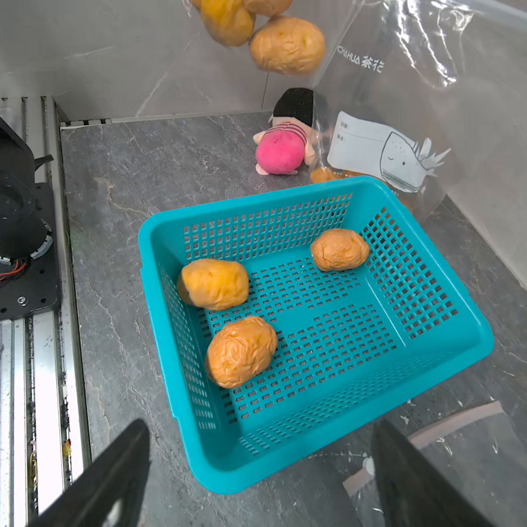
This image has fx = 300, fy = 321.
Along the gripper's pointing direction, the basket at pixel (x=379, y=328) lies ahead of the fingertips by 0.28 meters.
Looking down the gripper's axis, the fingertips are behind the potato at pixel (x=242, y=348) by 0.19 meters.
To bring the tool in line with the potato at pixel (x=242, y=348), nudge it left.
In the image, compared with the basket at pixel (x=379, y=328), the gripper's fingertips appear lower.
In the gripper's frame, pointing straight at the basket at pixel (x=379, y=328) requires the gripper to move down.
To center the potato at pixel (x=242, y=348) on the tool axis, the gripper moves 0.03 meters to the left and 0.13 meters down.
